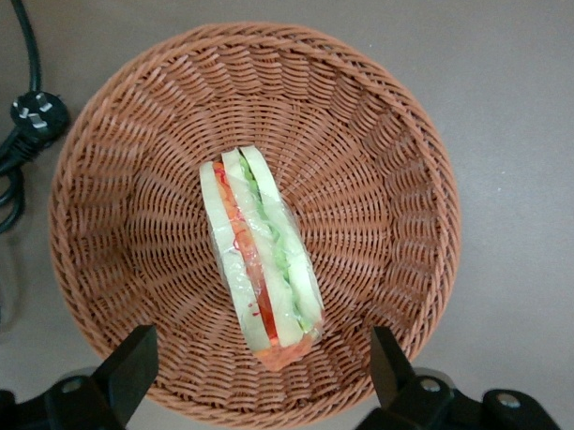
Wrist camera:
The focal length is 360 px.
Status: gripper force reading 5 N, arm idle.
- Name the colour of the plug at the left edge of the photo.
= Black
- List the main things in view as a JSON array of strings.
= ["wicker basket", "wrapped sandwich", "black power plug and cable", "black gripper fingers"]
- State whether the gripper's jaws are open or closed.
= The gripper's jaws are open.
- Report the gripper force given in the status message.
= The gripper force is 5 N.
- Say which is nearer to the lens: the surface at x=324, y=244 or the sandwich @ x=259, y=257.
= sandwich @ x=259, y=257
